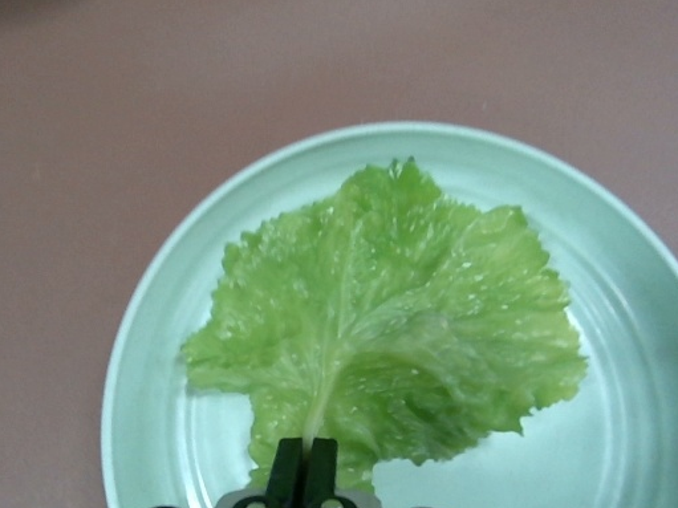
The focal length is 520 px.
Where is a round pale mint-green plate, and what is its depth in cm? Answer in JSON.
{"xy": [618, 491], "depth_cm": 16.4}
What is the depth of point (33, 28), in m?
0.240
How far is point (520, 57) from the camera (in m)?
0.232
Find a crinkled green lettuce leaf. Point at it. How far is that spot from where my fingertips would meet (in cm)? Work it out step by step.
Where the fingertips would meet: pixel (306, 489), depth ≈ 16.4 cm
Crinkled green lettuce leaf: pixel (389, 321), depth ≈ 16.6 cm
Ahead = object depth - fingertip depth = 16.6 - 16.4 = 0.2 cm
Right of the fingertips ≈ 2.7 cm
Down from the fingertips ≈ -5.4 cm
Straight-line distance = sqrt(ahead^2 + right^2 + down^2) = sqrt(0.2^2 + 2.7^2 + (-5.4)^2) = 6.0 cm
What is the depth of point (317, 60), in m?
0.232
